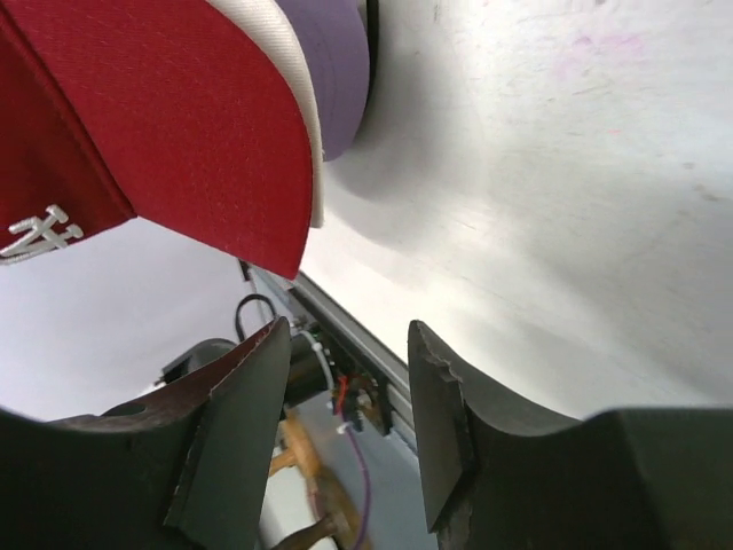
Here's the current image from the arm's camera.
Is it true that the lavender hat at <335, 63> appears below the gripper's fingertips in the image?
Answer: No.
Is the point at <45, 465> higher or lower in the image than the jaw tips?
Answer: The point at <45, 465> is lower in the image.
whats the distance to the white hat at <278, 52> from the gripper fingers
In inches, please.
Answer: About 3.4 inches straight-line.
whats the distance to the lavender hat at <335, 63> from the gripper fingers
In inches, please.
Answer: About 4.5 inches straight-line.
